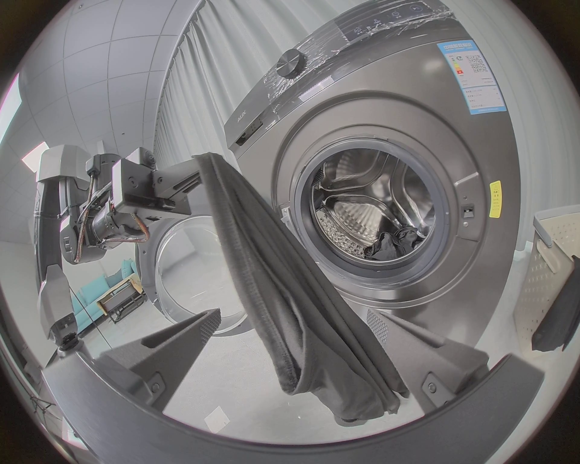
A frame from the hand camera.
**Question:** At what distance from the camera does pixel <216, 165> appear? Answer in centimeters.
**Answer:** 13.1cm

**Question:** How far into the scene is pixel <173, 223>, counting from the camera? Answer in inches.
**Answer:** 13.5in

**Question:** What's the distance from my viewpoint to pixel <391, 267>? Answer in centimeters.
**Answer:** 34.7cm

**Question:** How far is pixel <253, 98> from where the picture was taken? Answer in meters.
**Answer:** 0.293m

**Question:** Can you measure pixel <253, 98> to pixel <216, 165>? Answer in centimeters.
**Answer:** 30.0cm

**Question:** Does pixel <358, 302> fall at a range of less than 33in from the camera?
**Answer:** yes

